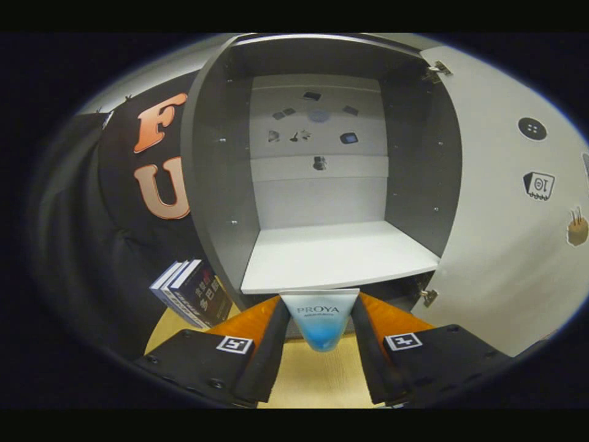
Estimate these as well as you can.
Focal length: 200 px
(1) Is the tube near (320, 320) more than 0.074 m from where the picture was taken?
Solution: Yep.
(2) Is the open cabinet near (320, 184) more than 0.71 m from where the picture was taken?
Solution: Nope.
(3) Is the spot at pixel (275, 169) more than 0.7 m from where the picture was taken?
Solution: Nope.
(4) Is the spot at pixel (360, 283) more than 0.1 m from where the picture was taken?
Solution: Yep.
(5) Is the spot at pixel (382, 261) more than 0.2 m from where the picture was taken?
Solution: Yep.
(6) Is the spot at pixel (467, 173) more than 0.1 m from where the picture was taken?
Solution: Yep.
